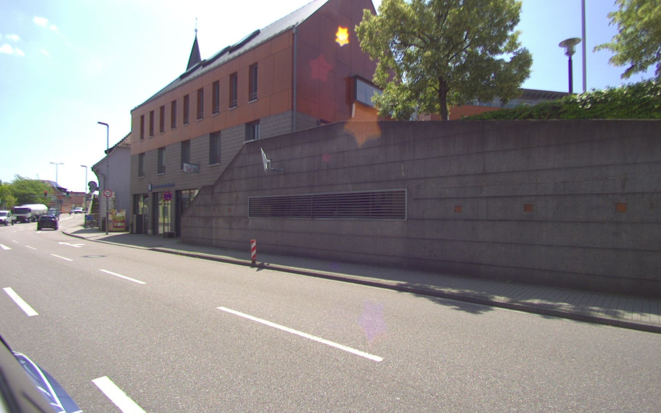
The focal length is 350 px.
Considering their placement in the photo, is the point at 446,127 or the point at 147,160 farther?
the point at 147,160

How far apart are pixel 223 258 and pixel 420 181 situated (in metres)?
7.04

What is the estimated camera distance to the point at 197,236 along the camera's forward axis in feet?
54.4

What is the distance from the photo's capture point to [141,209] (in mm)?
26656

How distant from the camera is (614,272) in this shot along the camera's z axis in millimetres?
6514

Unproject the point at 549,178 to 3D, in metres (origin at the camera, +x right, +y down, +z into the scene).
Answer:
(4.46, -0.55, 7.25)

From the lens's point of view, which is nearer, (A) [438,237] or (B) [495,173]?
(B) [495,173]

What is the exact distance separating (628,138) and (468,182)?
9.56 feet

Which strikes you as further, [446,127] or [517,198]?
[446,127]

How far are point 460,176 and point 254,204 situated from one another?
27.4ft

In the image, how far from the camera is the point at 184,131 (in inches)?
866

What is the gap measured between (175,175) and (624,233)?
2244 cm

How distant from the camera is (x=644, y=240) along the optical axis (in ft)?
20.6

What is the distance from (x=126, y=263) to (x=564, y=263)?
1180 centimetres

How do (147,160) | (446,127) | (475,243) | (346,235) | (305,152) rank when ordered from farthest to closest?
(147,160) → (305,152) → (346,235) → (446,127) → (475,243)

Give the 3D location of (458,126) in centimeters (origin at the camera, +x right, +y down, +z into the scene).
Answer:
(306, -187, 849)

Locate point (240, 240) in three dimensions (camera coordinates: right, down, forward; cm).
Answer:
(-366, 135, 1427)

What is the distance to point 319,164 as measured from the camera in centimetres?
1145

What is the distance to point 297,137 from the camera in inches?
482

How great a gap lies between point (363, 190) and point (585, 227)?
530cm

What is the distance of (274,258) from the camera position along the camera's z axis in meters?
11.6

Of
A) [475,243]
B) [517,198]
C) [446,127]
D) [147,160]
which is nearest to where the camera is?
[517,198]

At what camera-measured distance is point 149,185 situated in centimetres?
2519
